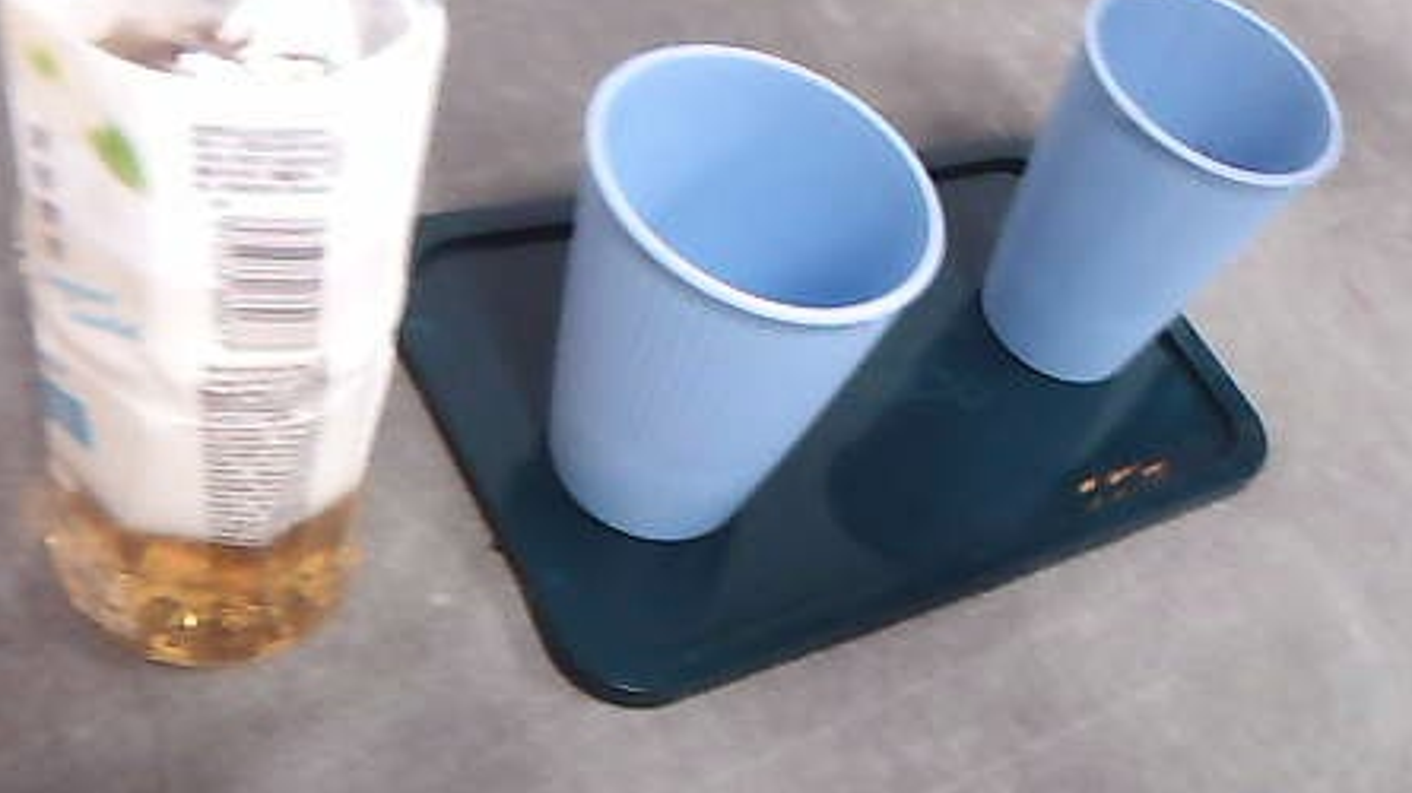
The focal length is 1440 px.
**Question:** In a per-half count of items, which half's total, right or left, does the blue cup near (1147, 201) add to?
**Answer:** Right

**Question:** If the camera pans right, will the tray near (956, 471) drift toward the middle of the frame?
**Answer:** Yes

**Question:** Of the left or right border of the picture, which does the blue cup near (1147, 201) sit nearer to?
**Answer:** Right

